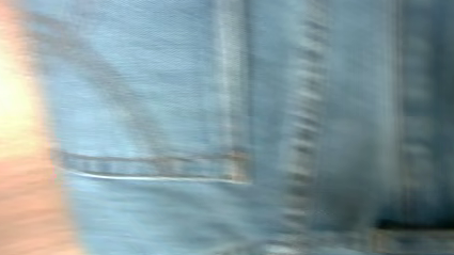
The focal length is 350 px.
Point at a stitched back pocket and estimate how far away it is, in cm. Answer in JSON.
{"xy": [141, 45], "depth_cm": 19.3}
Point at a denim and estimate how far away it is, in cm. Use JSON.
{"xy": [257, 98], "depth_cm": 21.3}
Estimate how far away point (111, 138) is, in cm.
20.7
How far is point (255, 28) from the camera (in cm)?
19.9
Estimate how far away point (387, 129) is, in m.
0.23
